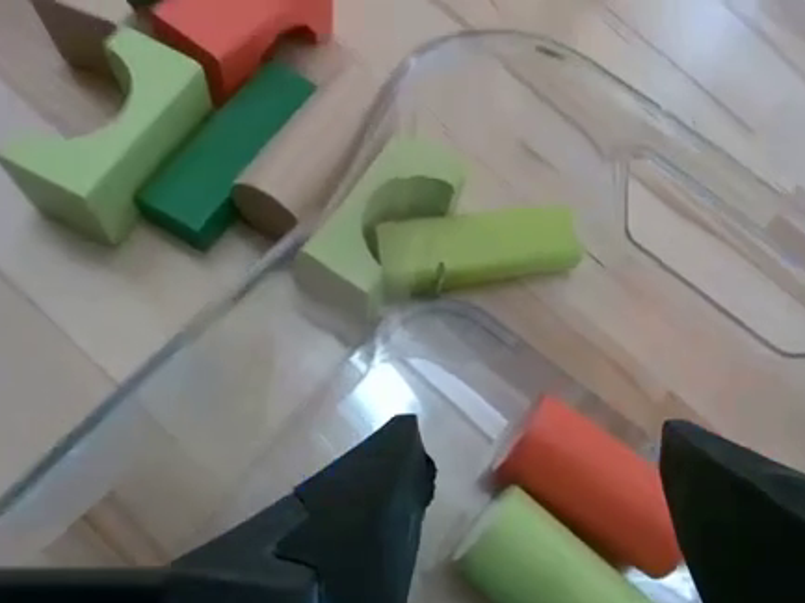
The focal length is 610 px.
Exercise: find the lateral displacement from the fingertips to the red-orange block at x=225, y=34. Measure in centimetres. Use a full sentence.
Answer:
The horizontal offset in the image from the tool tip to the red-orange block at x=225, y=34 is 10.2 cm left.
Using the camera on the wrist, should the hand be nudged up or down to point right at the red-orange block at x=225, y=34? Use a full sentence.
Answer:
To point straight at the red-orange block at x=225, y=34, the robot's hand shifts in its camera picture up.
